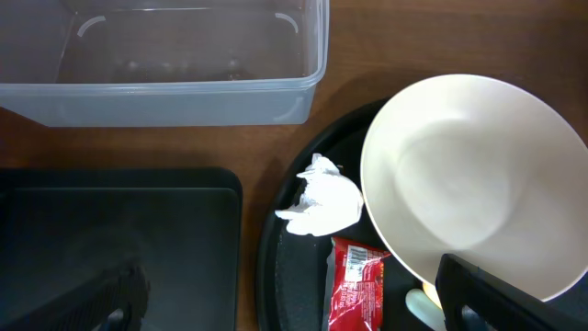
### In which direction and by how much should the end effector translate sideways to align with the white tissue?
2.8 cm right

### Q: lateral offset of the red sachet from the end effector's fingertips.
5.2 cm right

### Tell me the distance from the camera to the white tissue.
25.8 cm

### Report the red sachet's offset above or below the gripper's aim line in the gripper's own frame.
13.9 cm down

### Would the gripper still be short of the red sachet after advancing 7 cm in the direction it points?
yes

